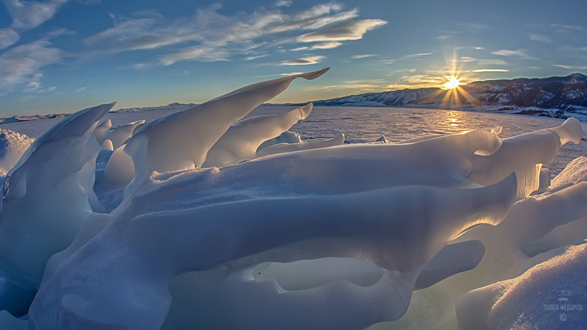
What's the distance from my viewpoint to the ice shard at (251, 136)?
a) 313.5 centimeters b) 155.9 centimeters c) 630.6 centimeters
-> b
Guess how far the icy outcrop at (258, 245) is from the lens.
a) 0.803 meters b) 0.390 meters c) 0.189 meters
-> a
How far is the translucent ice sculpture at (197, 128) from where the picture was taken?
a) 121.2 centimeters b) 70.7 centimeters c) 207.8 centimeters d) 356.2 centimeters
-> a
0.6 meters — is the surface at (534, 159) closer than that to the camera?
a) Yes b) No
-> b
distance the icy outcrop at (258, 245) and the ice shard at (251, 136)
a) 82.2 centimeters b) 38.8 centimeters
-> a
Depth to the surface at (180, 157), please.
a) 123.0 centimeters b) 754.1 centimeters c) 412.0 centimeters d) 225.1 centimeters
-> a
